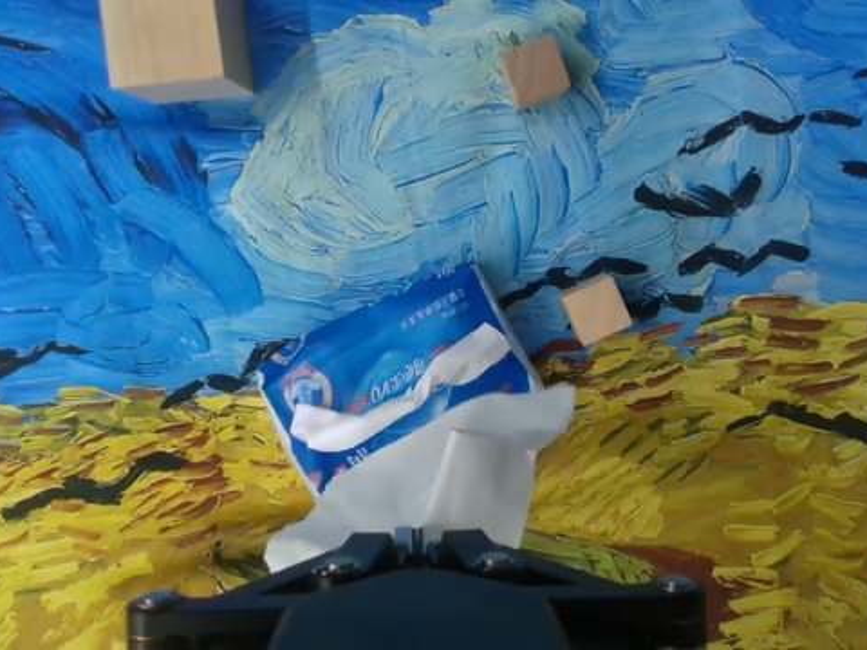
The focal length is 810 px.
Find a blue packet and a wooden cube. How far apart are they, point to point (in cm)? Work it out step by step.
Blue packet: pixel (351, 367), depth ≈ 44.1 cm
Wooden cube: pixel (593, 300), depth ≈ 44.9 cm
Gap across the image ≈ 13.7 cm
Depth gap = 44.9 − 44.1 = 0.8 cm
Distance = √(gap across the image² + depth gap²) = √(13.7² + 0.8²) = 13.7 cm
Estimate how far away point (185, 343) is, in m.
0.487
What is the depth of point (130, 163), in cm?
47.4
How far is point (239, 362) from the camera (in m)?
0.488
